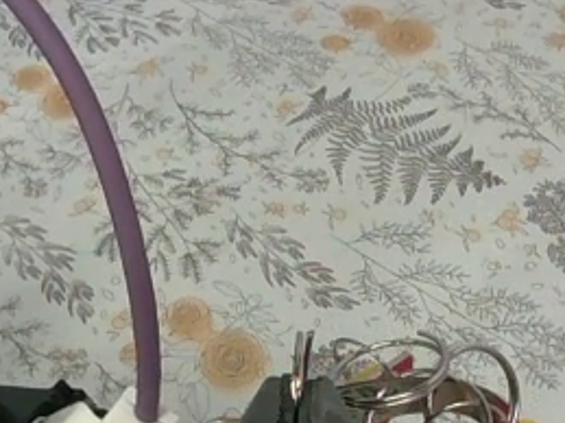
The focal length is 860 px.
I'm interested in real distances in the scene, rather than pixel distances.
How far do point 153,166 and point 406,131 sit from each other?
0.588ft

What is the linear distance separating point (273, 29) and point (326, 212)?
0.193 m

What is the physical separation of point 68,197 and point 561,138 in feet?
1.128

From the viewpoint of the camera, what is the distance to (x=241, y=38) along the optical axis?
0.683 metres

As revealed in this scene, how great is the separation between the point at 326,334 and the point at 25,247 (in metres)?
0.206

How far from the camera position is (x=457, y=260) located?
0.537m

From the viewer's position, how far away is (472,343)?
49.7cm

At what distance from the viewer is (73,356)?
50.3cm

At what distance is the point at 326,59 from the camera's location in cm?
66.4

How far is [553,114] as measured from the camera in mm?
616

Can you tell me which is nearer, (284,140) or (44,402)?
(44,402)

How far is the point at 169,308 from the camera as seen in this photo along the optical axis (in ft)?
1.715

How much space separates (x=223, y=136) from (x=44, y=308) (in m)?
0.178

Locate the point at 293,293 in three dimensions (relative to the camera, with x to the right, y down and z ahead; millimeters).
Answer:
(7, 51, 526)

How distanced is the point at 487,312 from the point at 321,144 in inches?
6.81

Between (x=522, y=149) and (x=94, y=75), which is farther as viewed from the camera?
(x=94, y=75)

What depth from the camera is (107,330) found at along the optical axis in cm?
51.5

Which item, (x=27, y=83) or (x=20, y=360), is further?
(x=27, y=83)

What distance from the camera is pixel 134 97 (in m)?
0.645

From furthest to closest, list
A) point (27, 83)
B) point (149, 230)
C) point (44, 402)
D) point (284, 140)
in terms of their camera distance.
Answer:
1. point (27, 83)
2. point (284, 140)
3. point (149, 230)
4. point (44, 402)

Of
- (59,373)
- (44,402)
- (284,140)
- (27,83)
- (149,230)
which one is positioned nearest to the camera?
(44,402)

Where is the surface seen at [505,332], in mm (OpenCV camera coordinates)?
(132, 72, 502)

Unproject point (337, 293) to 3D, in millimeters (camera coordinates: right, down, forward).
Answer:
(34, 51, 525)
